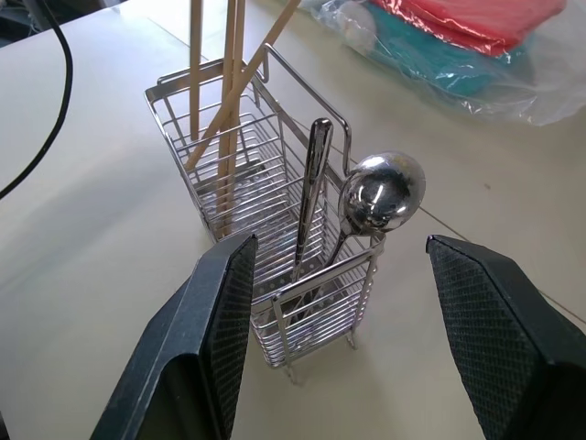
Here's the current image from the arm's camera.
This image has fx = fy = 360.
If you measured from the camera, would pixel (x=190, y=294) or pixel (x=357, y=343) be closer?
Pixel (x=190, y=294)
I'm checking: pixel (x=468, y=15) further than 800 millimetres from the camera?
Nope
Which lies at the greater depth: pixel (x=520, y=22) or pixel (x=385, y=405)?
Pixel (x=520, y=22)
